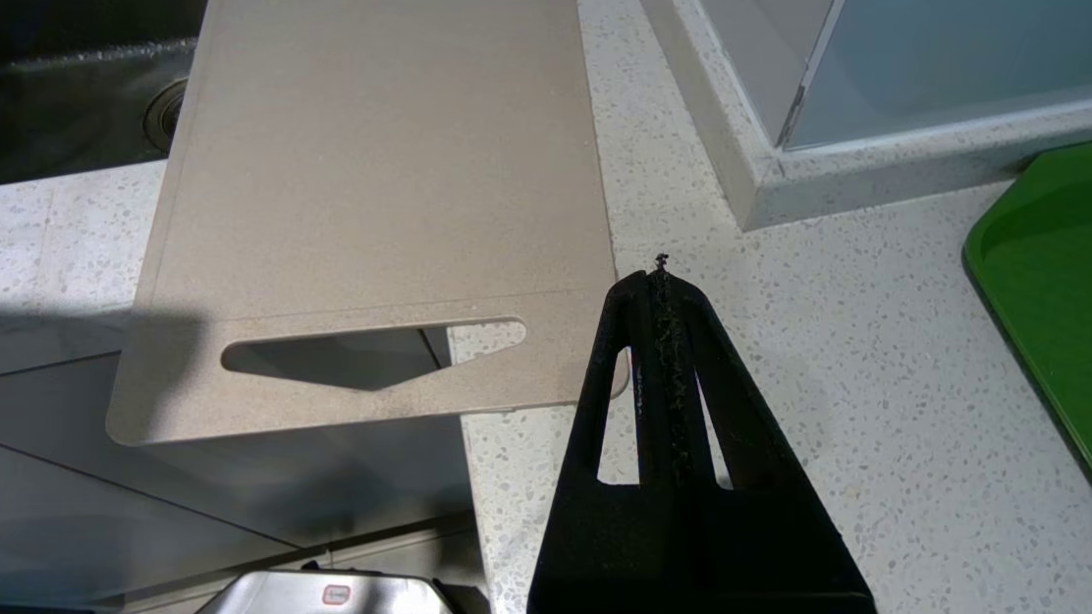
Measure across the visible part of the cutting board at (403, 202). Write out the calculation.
Real size ≈ 24.9 cm
Edges: (159, 202), (603, 202)
Size in pixels = 603 − 159 = 444 px
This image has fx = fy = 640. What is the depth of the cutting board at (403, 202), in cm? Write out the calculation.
Depth = focal length × real size / size in pixels = 640 × 24.9 / 444 = 35.9 cm
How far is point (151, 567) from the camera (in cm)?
86.9
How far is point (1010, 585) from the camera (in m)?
0.28
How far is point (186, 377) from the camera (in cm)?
30.7
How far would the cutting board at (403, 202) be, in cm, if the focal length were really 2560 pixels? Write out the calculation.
Depth = focal length × real size / size in pixels = 2560 × 24.9 / 444 = 143.6 cm
